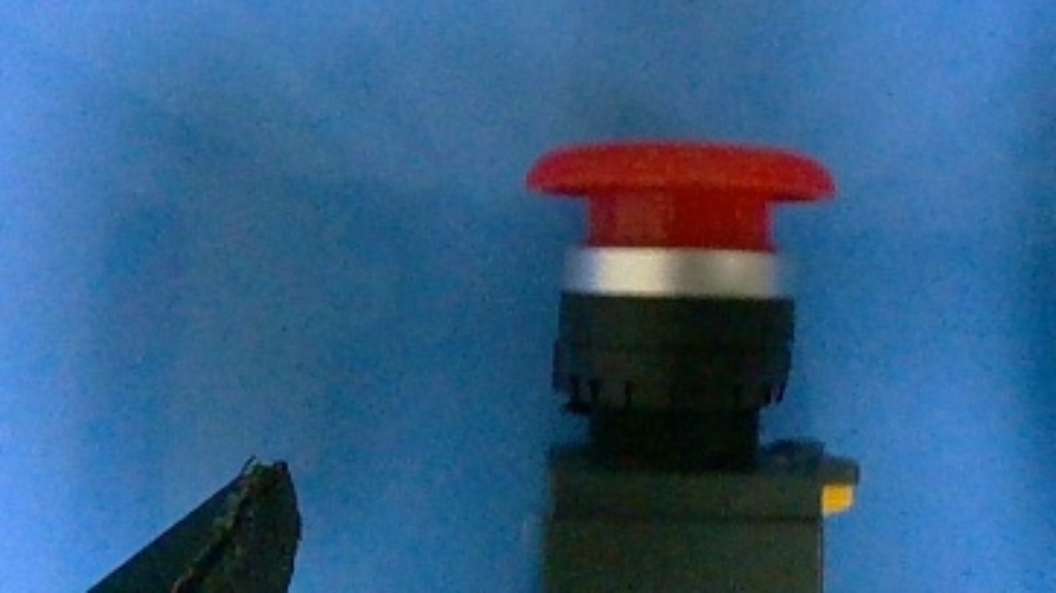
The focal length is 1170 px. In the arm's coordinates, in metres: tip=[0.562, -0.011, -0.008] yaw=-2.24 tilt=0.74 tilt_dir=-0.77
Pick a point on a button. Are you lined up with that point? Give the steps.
Button: at (676, 498)
Spot straight below the gripper: (698, 482)
Error right in the picture ≈ -0.002 m
Error up in the picture ≈ -0.002 m
Picture right, in the arm's axes = (cos(yaw), sin(yaw)) = (cos(-2.24), sin(-2.24)) = (-0.620, -0.784)
Picture up, in the arm's axes = (-sin(yaw), cos(yaw)) = (0.784, -0.620)
Move = error right · picture right + error up · picture up = -0.002 · (-0.620, -0.784) + (-0.002) · (0.784, -0.620) = (0.000, 0.003) m
New position = tip + move = (0.562, -0.011) + (0.000, 0.003) = (0.562, -0.008) m
Length of the move = √(0.000² + 0.003²) = 0.003 m
Lined up (within 0.02 m)? 0.003 < 0.02, so yes
